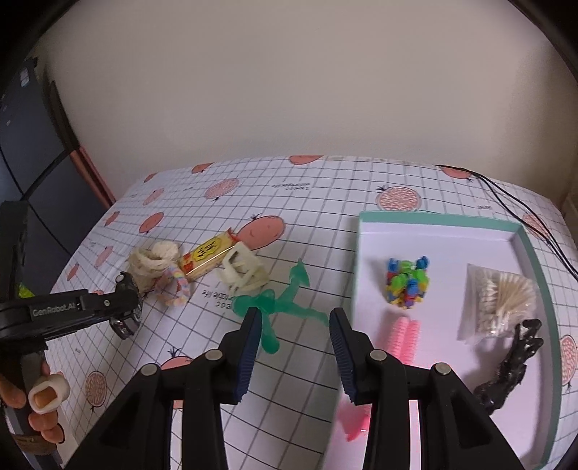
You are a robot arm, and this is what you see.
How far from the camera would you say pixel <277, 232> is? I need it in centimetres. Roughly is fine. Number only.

29

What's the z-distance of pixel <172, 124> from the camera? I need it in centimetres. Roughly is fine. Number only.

52

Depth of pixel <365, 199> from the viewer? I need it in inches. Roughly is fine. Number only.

12

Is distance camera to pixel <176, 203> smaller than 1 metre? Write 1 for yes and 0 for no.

1

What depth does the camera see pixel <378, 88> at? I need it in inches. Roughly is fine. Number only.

11

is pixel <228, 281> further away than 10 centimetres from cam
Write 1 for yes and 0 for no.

1

